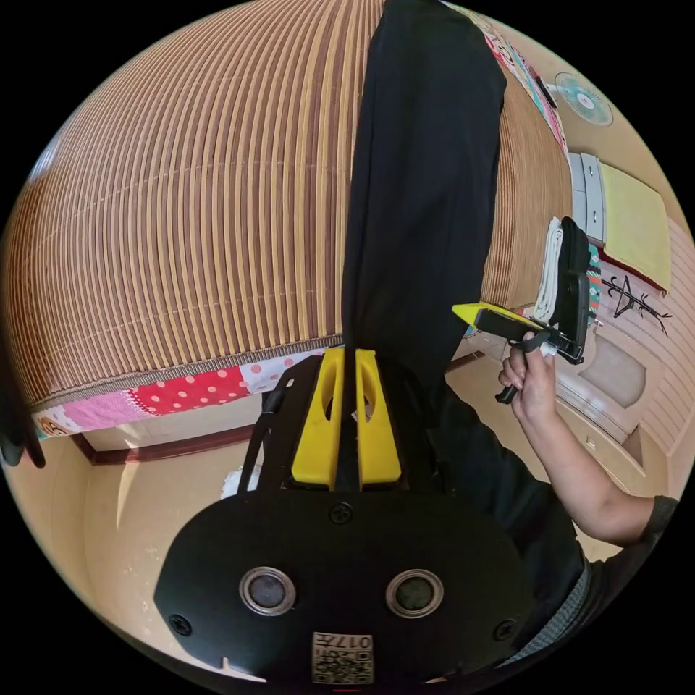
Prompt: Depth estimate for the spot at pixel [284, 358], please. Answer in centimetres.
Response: 19.5 cm

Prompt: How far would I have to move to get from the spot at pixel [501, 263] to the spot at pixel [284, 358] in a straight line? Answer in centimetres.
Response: 43.9 cm

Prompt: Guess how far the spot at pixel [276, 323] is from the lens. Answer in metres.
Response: 0.175 m

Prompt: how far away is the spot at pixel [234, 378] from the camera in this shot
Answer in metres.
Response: 0.184 m

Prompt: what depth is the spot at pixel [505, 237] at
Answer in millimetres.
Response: 296 mm

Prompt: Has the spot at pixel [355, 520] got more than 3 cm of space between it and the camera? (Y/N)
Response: Y

